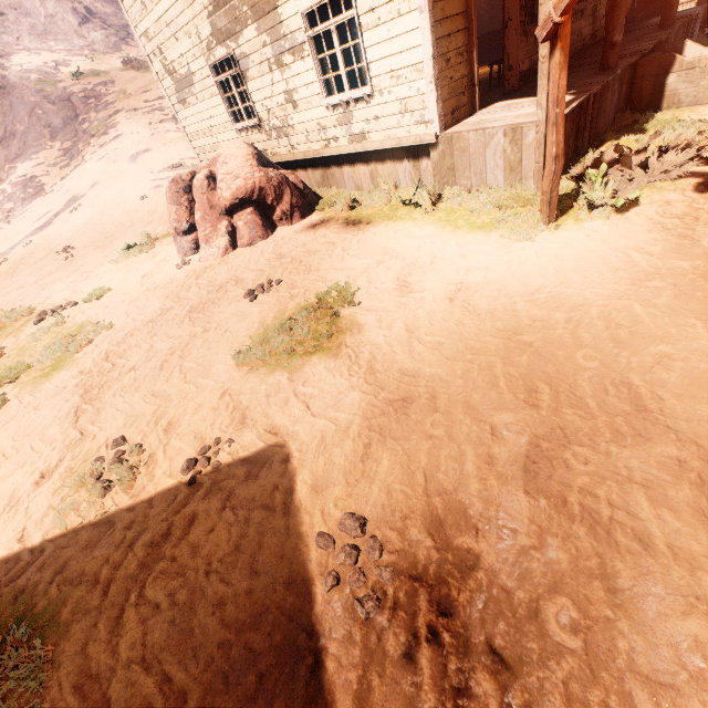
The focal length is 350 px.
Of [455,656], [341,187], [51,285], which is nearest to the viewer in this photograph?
[455,656]

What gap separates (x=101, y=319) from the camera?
6836 millimetres

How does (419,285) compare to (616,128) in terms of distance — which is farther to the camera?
(616,128)

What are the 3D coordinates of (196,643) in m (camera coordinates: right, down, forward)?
(-0.96, 1.76, 2.16)

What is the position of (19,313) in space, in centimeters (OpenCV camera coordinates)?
(-788, -95, 834)

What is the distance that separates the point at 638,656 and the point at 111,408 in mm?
5120

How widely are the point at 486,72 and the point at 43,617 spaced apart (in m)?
14.9

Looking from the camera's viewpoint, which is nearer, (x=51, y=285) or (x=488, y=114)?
(x=488, y=114)

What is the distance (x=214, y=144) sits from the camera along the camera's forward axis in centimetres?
1145

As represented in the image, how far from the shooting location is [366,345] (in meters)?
3.89

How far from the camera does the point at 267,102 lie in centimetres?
870

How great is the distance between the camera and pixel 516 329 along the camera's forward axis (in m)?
3.48

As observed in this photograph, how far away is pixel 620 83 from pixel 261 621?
984cm

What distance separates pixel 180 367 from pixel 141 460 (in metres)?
1.47

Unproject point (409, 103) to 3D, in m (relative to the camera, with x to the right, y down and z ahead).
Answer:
(1.00, -4.50, 6.35)

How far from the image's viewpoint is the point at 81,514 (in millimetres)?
3172

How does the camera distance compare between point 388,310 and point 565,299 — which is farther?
point 388,310

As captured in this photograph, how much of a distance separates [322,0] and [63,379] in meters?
7.71

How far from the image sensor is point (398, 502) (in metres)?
2.46

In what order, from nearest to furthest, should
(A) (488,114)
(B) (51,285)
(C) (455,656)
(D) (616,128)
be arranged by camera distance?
(C) (455,656) → (A) (488,114) → (D) (616,128) → (B) (51,285)

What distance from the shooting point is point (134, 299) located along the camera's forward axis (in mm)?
7145

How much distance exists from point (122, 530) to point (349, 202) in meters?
6.77

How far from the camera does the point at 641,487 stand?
212cm
